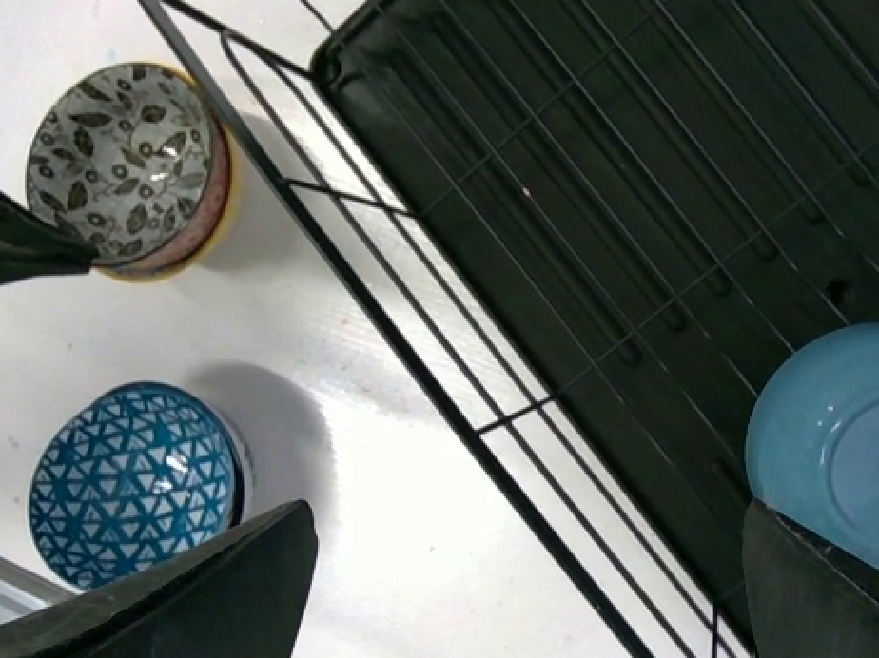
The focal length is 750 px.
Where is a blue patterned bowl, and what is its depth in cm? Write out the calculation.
Location: (137, 483)
Edge pixels: (31, 526), (229, 432)
Span in the image = sqrt((229 - 31)^2 + (526 - 432)^2) = 219 px
Physical span: about 12.3 cm
Distance from the camera = focal length * physical span / span in the image = 750 * 12.3 / 219 = 42.1 cm
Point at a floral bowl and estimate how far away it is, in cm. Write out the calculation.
Location: (132, 164)
Edge pixels: (57, 101), (218, 237)
Span in the image = sqrt((218 - 57)^2 + (237 - 101)^2) = 211 px
Physical span: about 12.1 cm
Distance from the camera = focal length * physical span / span in the image = 750 * 12.1 / 211 = 43.0 cm
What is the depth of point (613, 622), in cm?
26.9
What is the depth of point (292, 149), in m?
0.456
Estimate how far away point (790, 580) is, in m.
0.118
